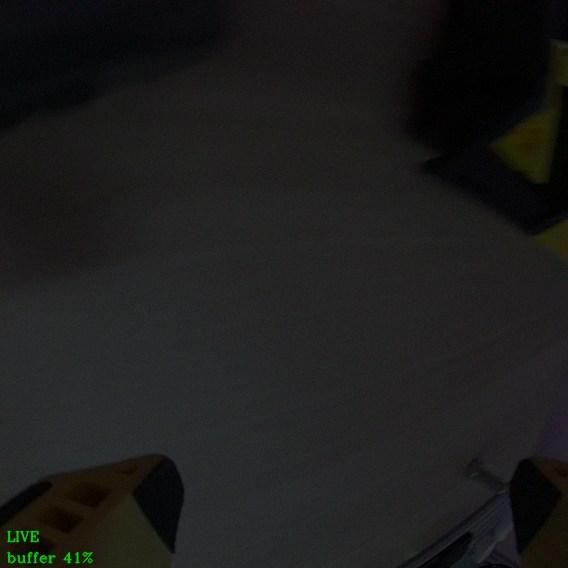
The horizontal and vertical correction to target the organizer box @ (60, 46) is 10.0 cm to the left and 12.2 cm up.
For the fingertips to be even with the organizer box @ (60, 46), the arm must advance 5.7 cm.
